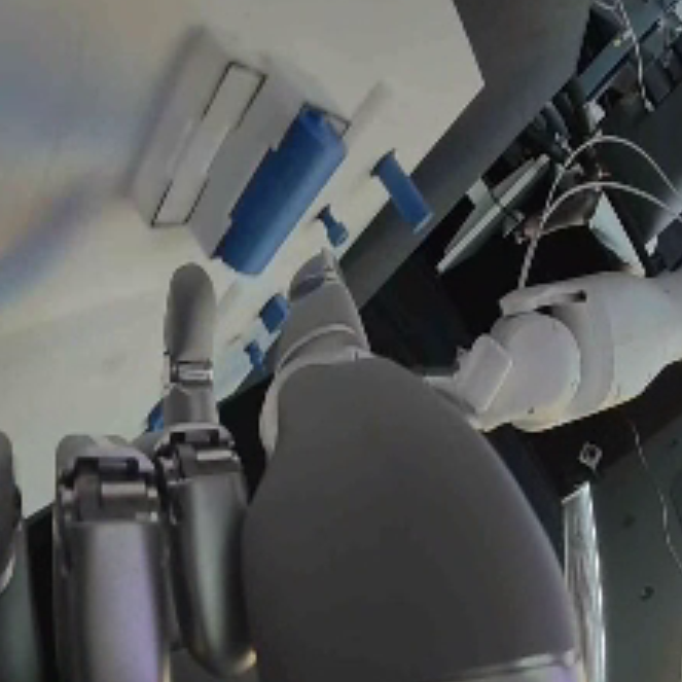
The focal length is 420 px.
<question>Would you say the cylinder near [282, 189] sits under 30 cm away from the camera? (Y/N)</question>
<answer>Y</answer>
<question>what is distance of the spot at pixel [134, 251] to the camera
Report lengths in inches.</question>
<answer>6 in from the camera.</answer>
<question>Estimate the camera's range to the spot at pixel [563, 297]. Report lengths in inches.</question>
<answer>The camera is 15 in from the spot at pixel [563, 297].</answer>
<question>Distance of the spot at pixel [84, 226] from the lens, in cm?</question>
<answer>12 cm from the camera.</answer>
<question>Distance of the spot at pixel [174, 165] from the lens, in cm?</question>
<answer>Looks like 12 cm.</answer>
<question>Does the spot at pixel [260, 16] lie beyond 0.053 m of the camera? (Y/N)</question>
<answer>Y</answer>
